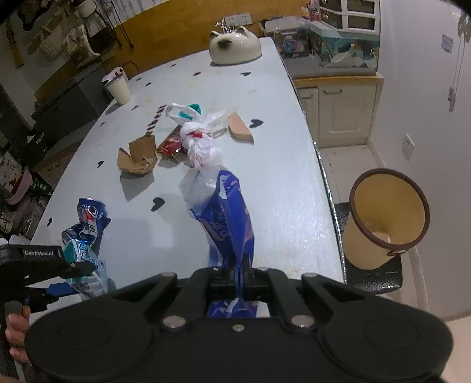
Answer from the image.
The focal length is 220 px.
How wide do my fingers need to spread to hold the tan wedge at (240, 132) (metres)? Approx. 0.032 m
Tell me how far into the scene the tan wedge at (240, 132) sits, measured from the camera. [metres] Approx. 0.358 m
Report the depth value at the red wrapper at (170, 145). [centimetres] Approx. 36.4 cm
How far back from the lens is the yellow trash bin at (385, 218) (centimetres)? Approx. 64.3 cm
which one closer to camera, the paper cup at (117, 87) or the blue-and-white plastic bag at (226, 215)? The blue-and-white plastic bag
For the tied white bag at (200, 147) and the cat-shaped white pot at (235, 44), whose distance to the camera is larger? The cat-shaped white pot
